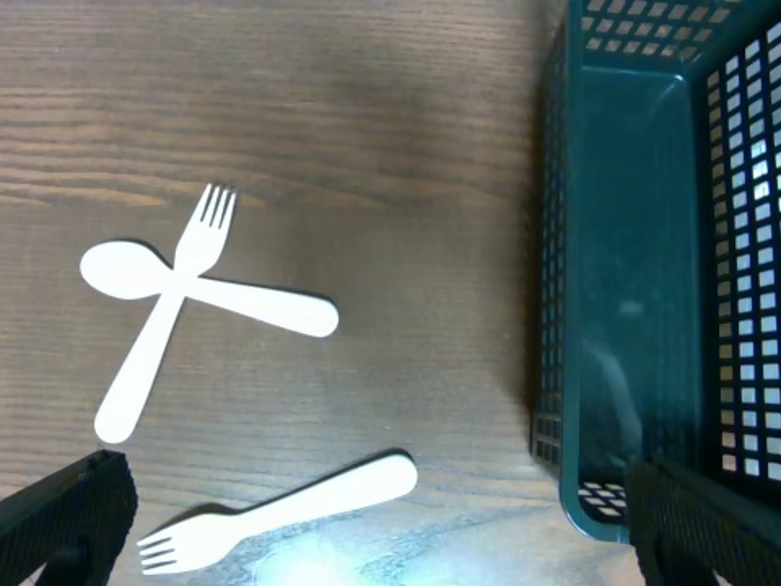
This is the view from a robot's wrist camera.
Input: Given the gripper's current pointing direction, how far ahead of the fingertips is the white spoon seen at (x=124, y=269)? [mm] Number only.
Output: 224
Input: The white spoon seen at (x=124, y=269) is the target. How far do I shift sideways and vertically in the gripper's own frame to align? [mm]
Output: left 150, then down 55
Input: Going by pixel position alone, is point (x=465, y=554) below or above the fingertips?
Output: below
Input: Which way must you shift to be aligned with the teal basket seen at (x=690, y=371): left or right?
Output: right
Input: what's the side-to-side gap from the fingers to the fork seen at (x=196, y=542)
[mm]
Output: left 97
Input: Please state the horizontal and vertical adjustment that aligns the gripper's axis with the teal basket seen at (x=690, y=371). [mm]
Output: right 194, then down 110
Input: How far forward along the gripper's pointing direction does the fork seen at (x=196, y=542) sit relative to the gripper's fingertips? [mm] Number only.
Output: 131
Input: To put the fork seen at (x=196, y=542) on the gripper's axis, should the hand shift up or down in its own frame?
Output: down
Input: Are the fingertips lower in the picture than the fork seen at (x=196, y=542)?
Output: no
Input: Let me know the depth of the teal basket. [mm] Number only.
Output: 319
